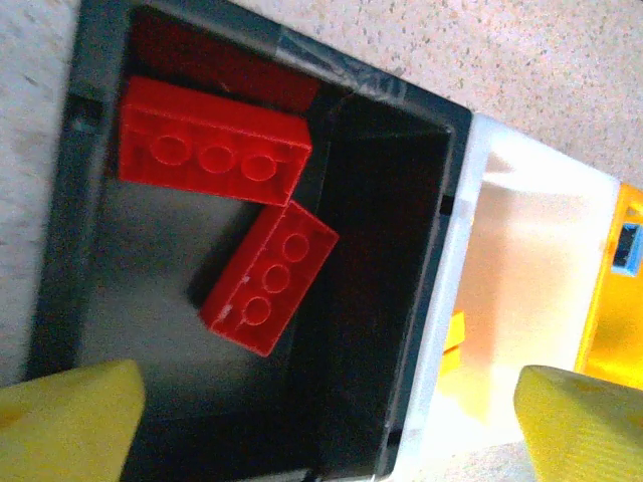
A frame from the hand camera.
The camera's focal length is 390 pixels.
- fingertips to the black container at (412,301) along approach axis (centimetres): 5
- lateral correction for the black container at (412,301): right
